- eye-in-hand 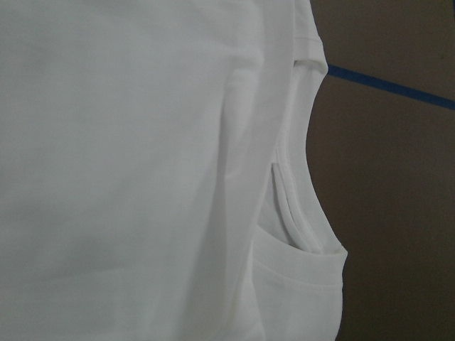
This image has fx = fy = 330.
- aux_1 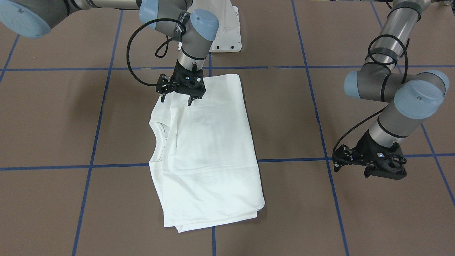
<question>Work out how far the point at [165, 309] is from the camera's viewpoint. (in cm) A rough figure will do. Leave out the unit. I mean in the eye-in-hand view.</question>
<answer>19</answer>
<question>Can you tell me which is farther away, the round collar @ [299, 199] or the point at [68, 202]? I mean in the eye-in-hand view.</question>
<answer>round collar @ [299, 199]</answer>
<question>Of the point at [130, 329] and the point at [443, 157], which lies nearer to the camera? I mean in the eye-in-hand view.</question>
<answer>point at [130, 329]</answer>
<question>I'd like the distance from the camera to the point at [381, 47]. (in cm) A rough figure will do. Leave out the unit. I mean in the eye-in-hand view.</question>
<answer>31</answer>
